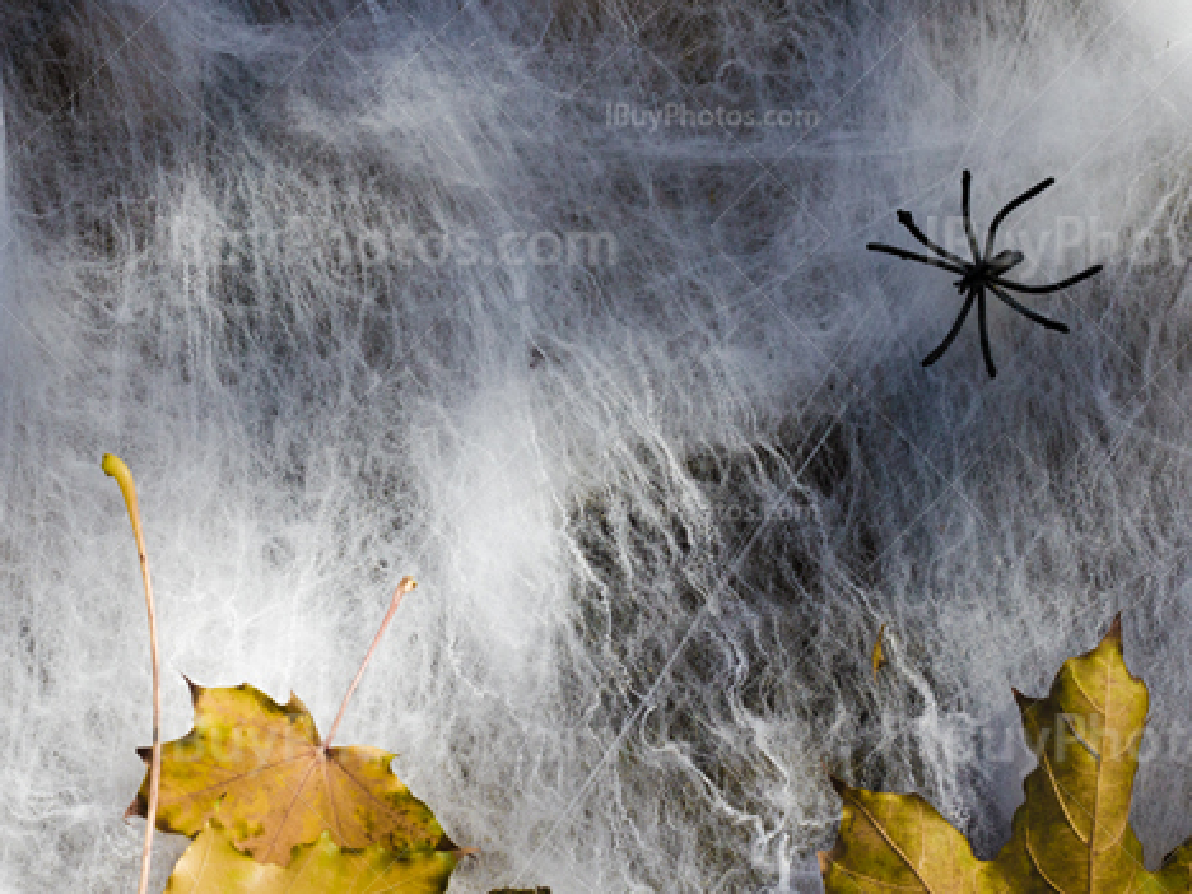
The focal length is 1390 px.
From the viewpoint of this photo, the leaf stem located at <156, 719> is 26.8 centimetres away.
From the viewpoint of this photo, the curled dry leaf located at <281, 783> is 28.5 centimetres away.
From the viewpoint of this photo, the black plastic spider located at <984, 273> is 29.5 centimetres away.
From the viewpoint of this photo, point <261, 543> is 29.5 centimetres away.
